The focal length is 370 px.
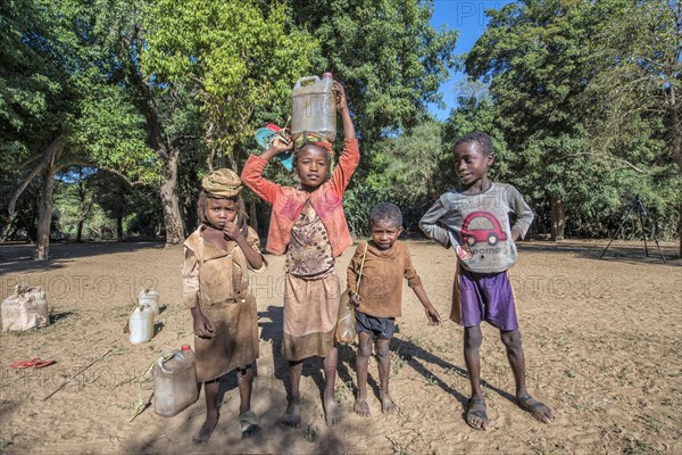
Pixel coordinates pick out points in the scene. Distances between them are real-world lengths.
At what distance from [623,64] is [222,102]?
420 inches

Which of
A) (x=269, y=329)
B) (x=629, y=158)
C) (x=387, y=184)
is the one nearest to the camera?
(x=269, y=329)

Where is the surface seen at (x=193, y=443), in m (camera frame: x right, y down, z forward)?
(-1.01, 1.48, 2.53)

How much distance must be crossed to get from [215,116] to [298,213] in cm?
883

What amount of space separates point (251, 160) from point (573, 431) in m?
2.97

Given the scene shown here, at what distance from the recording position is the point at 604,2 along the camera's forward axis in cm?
1419

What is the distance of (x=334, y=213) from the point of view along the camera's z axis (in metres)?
2.78

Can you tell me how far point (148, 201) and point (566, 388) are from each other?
29.2 metres

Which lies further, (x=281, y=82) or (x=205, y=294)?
(x=281, y=82)

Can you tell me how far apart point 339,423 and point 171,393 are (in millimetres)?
1301

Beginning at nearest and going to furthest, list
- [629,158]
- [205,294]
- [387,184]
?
[205,294] < [629,158] < [387,184]

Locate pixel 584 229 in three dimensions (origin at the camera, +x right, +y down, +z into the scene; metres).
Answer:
(14.39, 0.10, 21.80)

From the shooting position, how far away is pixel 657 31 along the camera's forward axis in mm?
9539

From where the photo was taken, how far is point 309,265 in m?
2.71

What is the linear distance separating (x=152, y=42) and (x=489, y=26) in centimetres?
1717

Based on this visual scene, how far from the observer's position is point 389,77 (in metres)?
12.9

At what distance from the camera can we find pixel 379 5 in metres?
12.6

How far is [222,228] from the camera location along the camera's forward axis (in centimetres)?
256

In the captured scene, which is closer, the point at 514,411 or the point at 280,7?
the point at 514,411

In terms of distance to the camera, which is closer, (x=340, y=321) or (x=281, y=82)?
(x=340, y=321)

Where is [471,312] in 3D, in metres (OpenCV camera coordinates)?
(0.97, 0.63, 2.76)

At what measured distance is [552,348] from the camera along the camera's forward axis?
4090mm

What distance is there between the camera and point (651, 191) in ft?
59.1
